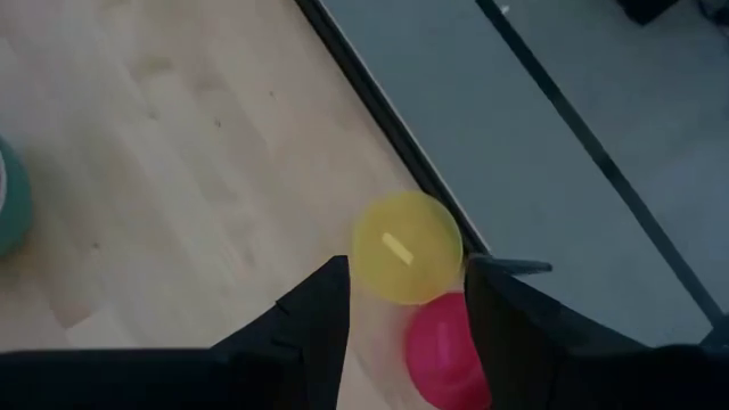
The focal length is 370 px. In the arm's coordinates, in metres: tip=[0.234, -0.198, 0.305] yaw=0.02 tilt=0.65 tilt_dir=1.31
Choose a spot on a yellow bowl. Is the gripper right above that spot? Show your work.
Yellow bowl: at (407, 246)
Spot straight below the gripper: (318, 296)
Error right in the picture ≈ 0.098 m
Error up in the picture ≈ 0.056 m
Picture right, in the arm's axes = (cos(yaw), sin(yaw)) = (cos(0.02), sin(0.02)) = (1.000, 0.020)
Picture up, in the arm's axes = (-sin(yaw), cos(yaw)) = (-0.020, 1.000)
Move = error right · picture right + error up · picture up = 0.098 · (1.000, 0.020) + 0.056 · (-0.020, 1.000) = (0.097, 0.058) m
Goal = tip + move = (0.234, -0.198) + (0.097, 0.058) = (0.331, -0.140) m
Length of the move = √(0.097² + 0.058²) = 0.113 m
Lined up (within 0.02 m)? 0.113 ≥ 0.02, so no
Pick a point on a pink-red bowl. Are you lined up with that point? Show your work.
Pink-red bowl: at (449, 349)
Spot straight below the gripper: (318, 296)
Error right in the picture ≈ 0.143 m
Error up in the picture ≈ -0.055 m
Picture right, in the arm's axes = (cos(yaw), sin(yaw)) = (cos(0.02), sin(0.02)) = (1.000, 0.020)
Picture up, in the arm's axes = (-sin(yaw), cos(yaw)) = (-0.020, 1.000)
Move = error right · picture right + error up · picture up = 0.143 · (1.000, 0.020) + (-0.055) · (-0.020, 1.000) = (0.144, -0.052) m
Goal = tip + move = (0.234, -0.198) + (0.144, -0.052) = (0.378, -0.250) m
Length of the move = √(0.144² + (-0.052)²) = 0.153 m
Lined up (within 0.02 m)? 0.153 ≥ 0.02, so no
